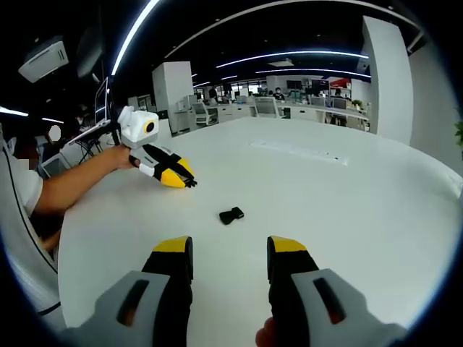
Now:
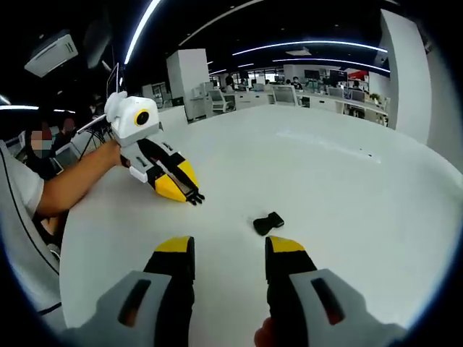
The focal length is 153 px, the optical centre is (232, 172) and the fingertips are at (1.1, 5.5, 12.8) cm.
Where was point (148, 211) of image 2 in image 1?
[144, 210]
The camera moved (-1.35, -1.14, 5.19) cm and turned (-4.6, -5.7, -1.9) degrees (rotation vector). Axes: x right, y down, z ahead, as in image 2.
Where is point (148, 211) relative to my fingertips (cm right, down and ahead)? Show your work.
Match in image 1: (144, 210)
Lens distortion: too large to triangulate
Depth ≈ 20.1 cm
Right of the camera ≈ -12.8 cm
Down from the camera ≈ 5.9 cm
From the fingertips = (right, down, depth) − fingertips = (-12.8, 5.9, 20.1) − (1.1, 5.5, 12.8) = (-13.9, 0.4, 7.3) cm
Is that point where the fingertips would close? no
